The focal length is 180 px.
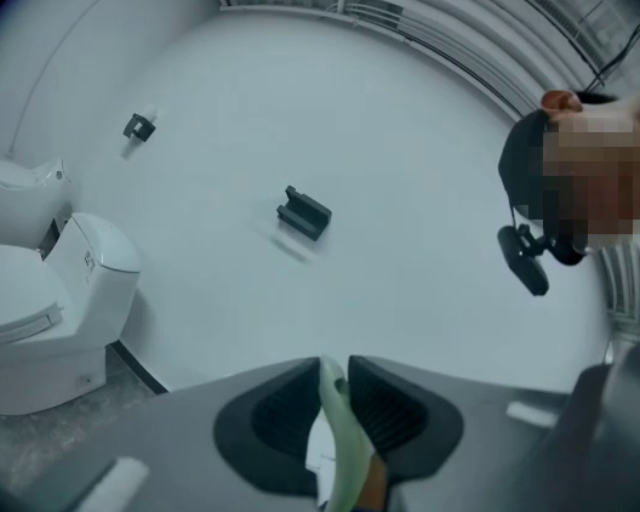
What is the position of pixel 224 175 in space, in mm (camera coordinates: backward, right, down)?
(-684, -393, -336)

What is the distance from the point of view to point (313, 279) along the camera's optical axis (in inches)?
25.20

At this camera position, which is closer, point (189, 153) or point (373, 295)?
point (373, 295)

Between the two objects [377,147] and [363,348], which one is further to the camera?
[377,147]

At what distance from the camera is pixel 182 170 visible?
68.9cm

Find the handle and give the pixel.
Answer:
[341,448]

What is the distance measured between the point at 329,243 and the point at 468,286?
623 millimetres

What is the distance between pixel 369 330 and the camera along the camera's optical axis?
618mm

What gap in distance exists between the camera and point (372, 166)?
0.69 metres

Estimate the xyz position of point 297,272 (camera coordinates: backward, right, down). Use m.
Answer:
(-0.643, -0.080, 0.058)

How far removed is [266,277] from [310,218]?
26.1 cm

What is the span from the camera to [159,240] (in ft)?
2.14

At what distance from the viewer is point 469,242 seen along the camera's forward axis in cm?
65.7

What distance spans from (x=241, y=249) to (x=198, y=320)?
333mm

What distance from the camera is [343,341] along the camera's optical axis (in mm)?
613

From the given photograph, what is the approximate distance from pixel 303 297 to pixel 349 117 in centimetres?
80.8

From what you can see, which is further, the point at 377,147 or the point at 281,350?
the point at 377,147

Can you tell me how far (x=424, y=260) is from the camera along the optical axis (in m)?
0.65
